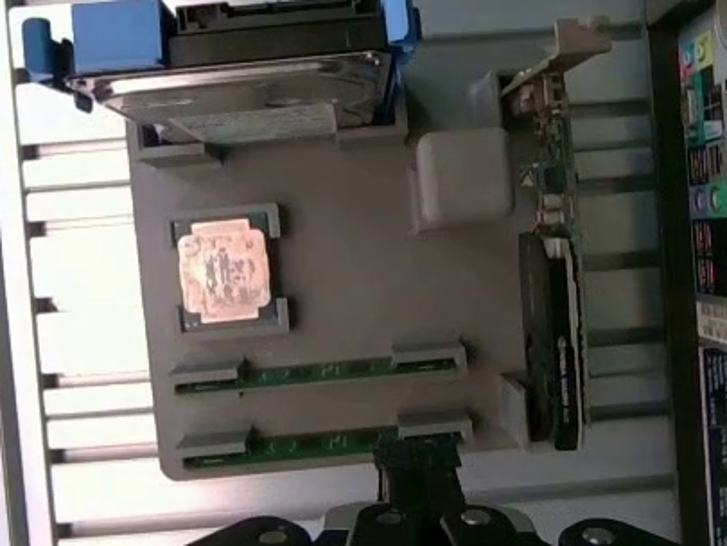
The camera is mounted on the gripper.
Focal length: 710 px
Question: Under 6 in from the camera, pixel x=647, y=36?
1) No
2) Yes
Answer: 1

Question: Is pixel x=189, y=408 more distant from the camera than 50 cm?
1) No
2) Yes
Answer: 1

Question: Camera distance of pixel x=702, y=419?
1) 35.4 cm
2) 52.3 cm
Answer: 1

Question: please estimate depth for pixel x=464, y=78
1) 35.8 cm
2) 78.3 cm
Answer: 1

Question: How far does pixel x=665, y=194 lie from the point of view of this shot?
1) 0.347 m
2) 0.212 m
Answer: 1

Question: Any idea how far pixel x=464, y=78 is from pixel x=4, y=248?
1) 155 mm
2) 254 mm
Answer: 2

